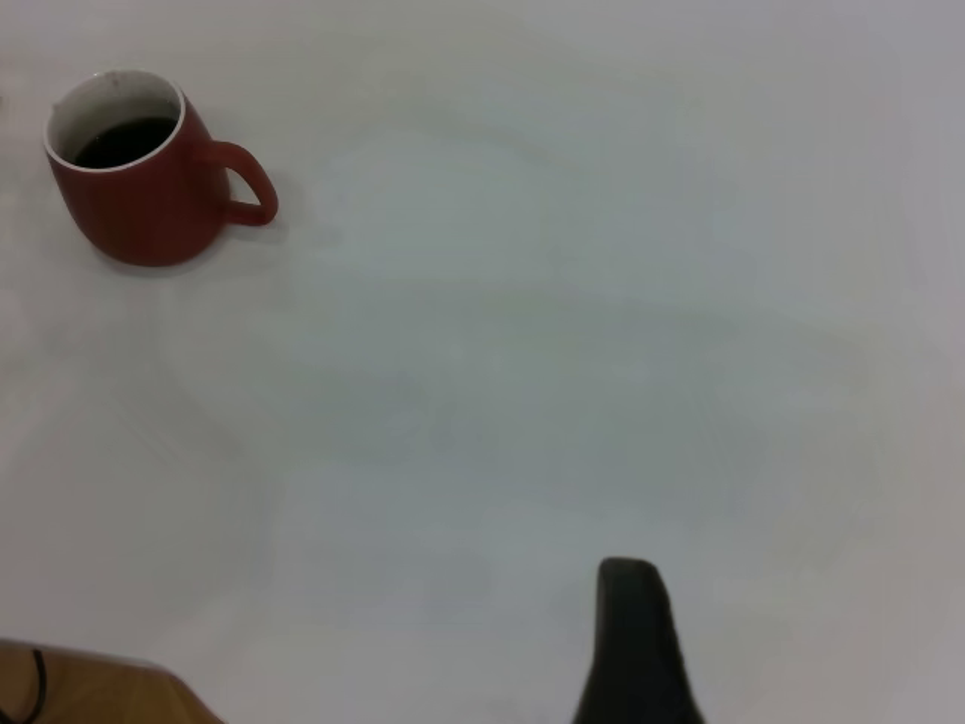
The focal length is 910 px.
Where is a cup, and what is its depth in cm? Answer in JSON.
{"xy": [140, 184], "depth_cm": 52.6}
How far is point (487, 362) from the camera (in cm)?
55.4
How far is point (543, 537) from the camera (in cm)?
49.8
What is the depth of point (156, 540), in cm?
50.1
